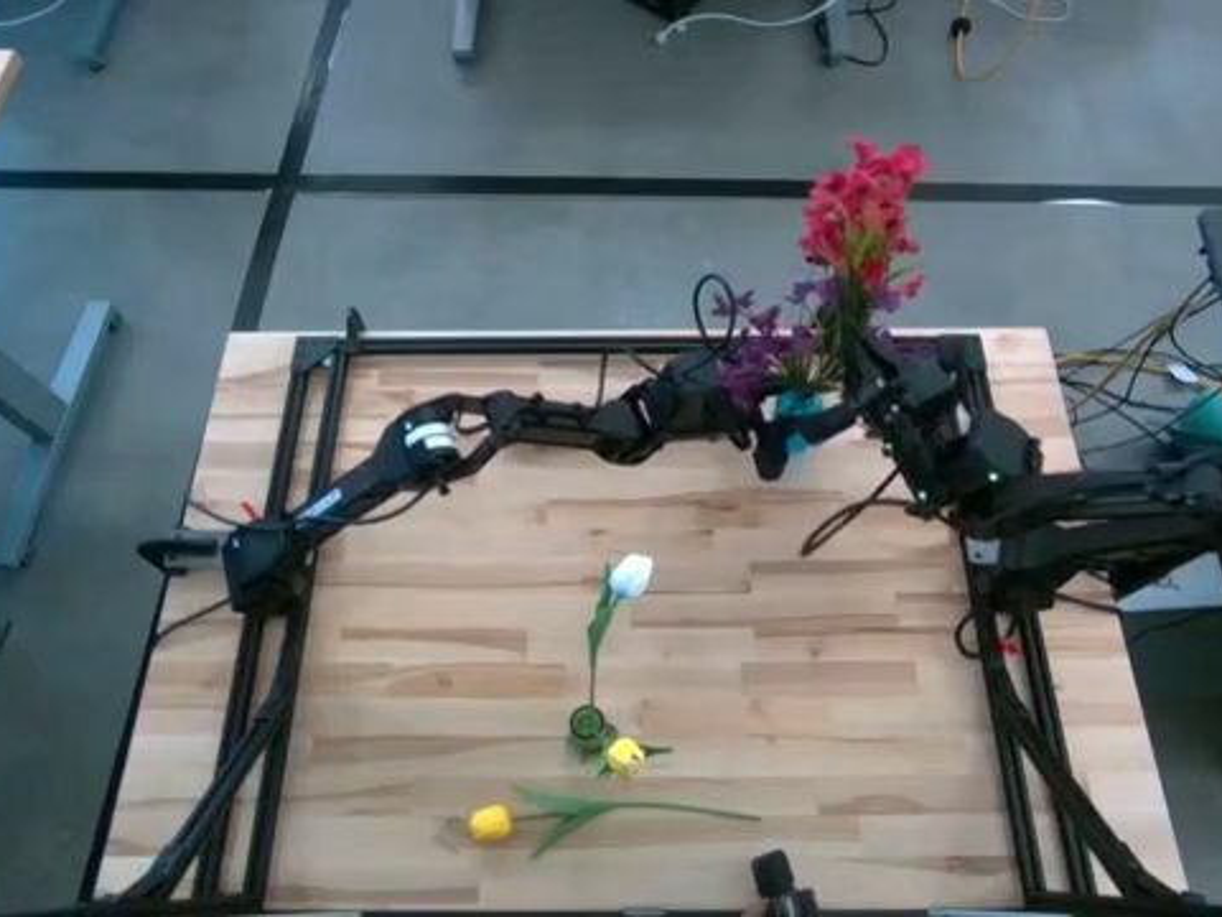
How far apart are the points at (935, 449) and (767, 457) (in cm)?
21.7
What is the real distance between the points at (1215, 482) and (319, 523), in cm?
86.3
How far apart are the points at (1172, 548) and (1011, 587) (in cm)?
16.8
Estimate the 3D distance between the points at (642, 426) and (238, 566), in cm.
48.8
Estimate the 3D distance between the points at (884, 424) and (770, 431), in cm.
18.0
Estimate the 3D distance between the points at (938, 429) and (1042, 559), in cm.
21.5
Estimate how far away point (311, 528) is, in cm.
88.5
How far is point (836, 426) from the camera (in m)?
0.79
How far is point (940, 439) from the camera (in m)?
0.80
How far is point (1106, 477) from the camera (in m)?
0.76
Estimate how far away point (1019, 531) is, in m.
0.81
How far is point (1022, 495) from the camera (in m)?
0.80
